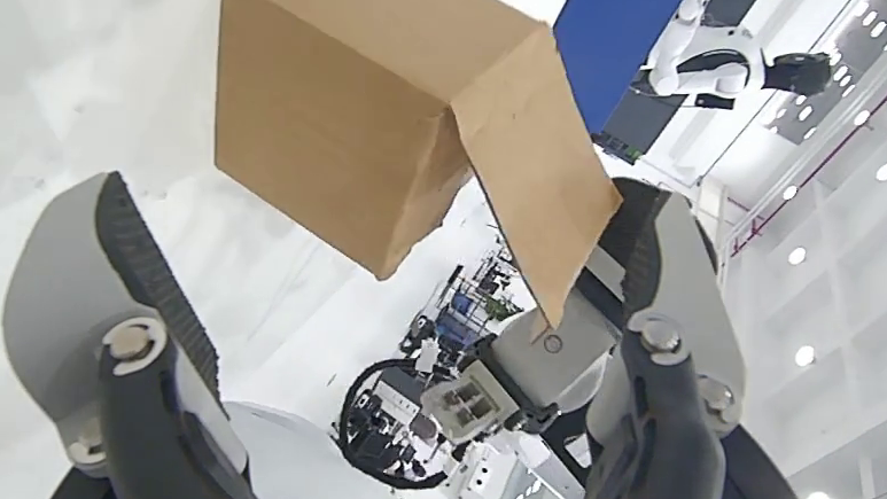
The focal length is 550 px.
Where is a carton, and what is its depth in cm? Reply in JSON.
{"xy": [344, 119], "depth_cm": 16.6}
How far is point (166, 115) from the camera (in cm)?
17.4
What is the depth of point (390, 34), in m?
0.162
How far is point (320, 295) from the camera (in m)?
0.456
